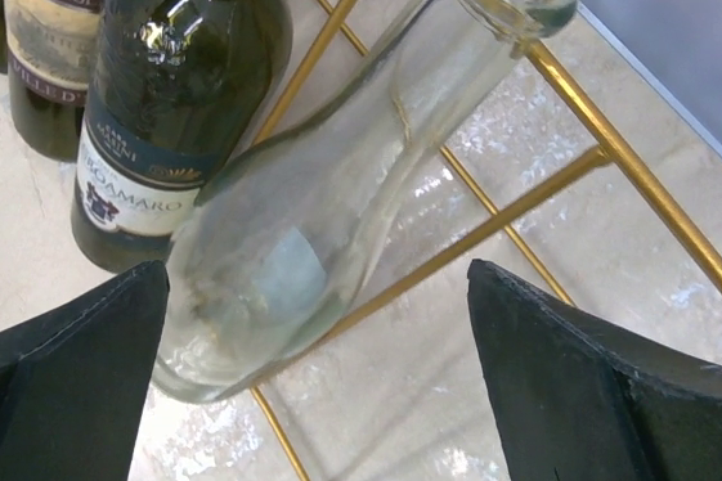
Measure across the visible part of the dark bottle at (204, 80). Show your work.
Real size ≈ 6.8 cm
Edge pixels: (96, 62), (270, 92)
Size in pixels = √((270 - 96)² + (92 - 62)²) = 177 px
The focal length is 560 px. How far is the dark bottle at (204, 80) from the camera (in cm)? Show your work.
Distance from the camera = focal length × real size / size in pixels = 560 × 6.8 / 177 = 21.5 cm
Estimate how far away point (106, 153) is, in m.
0.24
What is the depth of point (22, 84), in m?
0.30
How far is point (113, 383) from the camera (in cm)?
10.9
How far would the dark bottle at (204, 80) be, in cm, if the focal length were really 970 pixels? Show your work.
Distance from the camera = focal length × real size / size in pixels = 970 × 6.8 / 177 = 37.3 cm
